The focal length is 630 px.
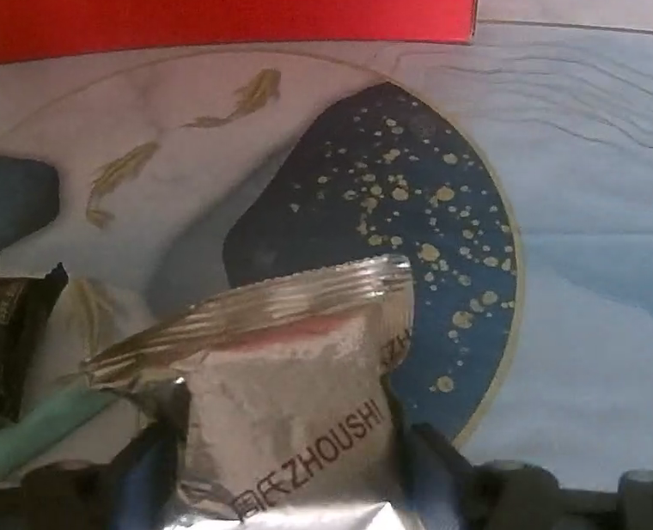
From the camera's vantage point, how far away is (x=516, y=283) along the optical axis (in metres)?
0.204

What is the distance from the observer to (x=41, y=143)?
0.882 feet

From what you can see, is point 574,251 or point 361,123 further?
point 361,123

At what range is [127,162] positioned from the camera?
25.4 cm

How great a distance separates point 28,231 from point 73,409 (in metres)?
0.087

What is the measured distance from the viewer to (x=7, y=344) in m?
0.175

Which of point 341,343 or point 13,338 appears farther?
point 13,338

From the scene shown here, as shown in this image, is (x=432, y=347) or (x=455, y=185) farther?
(x=455, y=185)

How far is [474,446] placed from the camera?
0.171 m

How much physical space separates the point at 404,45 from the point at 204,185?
0.126 m

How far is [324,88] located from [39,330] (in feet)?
0.520

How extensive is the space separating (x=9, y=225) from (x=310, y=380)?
171 millimetres

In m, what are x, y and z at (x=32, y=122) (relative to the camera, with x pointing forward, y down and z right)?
(0.280, -0.070, -0.141)

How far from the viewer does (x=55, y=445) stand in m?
0.176

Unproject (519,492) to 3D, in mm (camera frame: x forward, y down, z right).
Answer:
(84, 32, 28)

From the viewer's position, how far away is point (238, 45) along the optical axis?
30.4 cm

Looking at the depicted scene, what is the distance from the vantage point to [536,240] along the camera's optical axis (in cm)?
21.5
